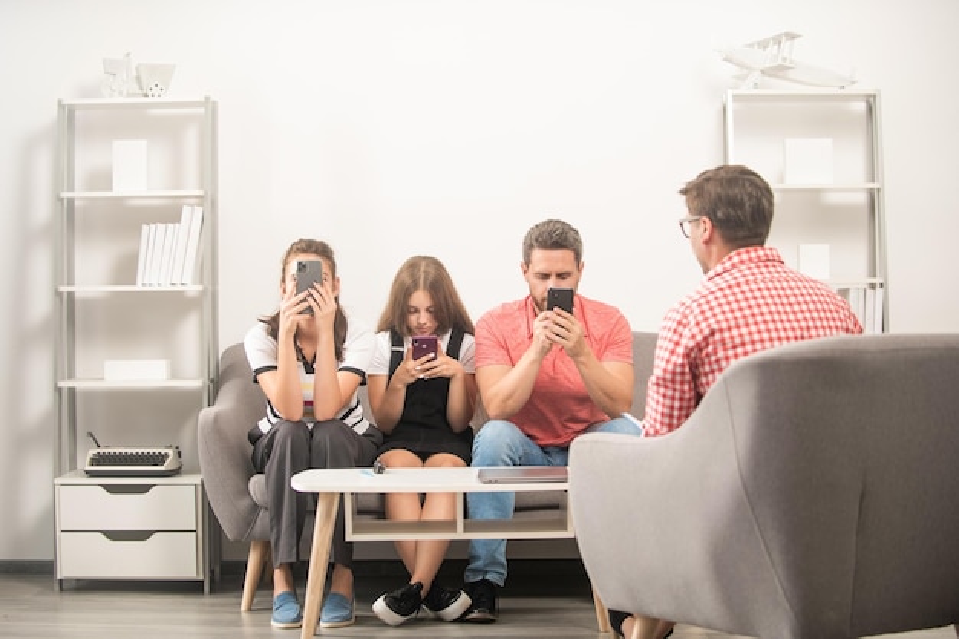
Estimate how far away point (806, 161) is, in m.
4.18
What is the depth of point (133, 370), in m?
4.09
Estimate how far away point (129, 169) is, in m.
4.18
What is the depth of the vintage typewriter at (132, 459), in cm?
396.7
